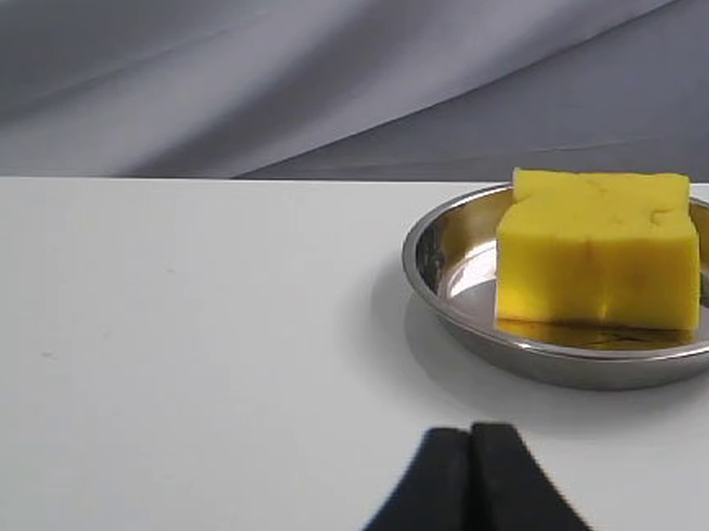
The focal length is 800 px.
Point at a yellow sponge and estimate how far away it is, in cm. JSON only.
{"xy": [598, 248], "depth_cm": 45.5}
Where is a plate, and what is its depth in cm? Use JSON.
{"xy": [452, 248], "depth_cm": 53.8}
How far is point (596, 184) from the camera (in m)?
0.519
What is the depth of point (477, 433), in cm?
11.3
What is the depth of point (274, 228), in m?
0.600
